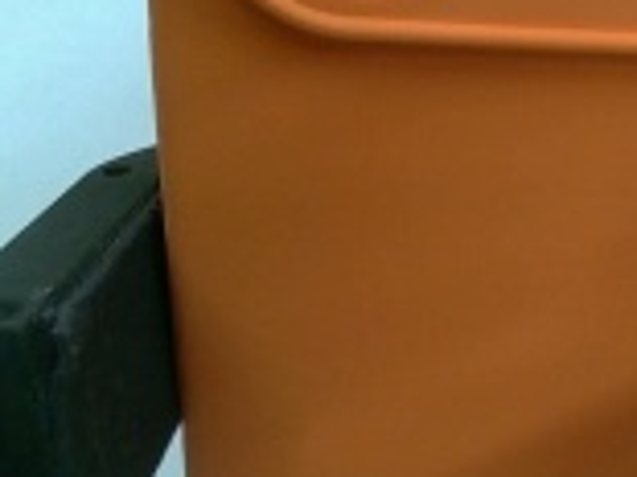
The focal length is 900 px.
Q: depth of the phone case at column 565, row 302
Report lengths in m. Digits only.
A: 0.075
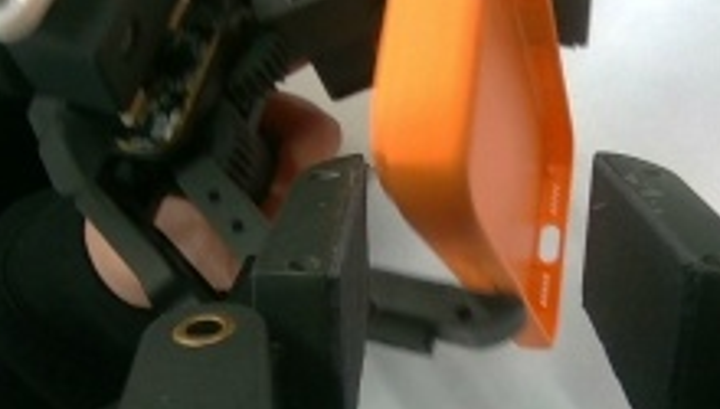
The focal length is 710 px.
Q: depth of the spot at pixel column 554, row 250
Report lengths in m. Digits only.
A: 0.235
